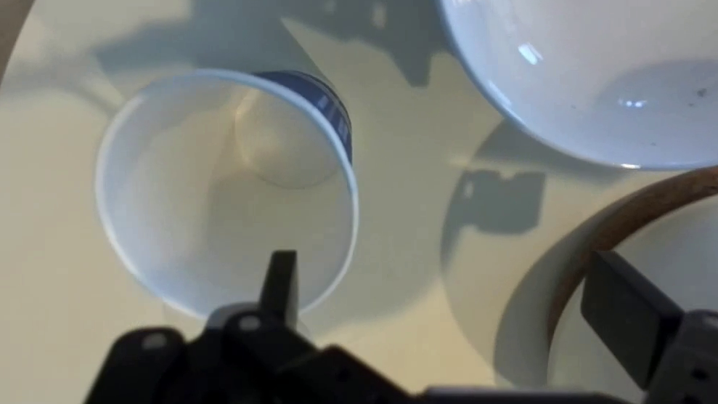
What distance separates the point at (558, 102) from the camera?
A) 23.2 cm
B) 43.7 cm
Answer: A) 23.2 cm
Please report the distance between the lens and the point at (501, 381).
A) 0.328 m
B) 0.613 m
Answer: A) 0.328 m
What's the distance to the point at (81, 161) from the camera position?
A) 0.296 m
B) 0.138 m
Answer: A) 0.296 m
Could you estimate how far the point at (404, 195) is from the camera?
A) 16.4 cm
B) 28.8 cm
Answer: B) 28.8 cm
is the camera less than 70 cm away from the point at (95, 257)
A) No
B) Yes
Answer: B) Yes
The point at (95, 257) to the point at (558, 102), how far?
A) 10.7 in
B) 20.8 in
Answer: A) 10.7 in
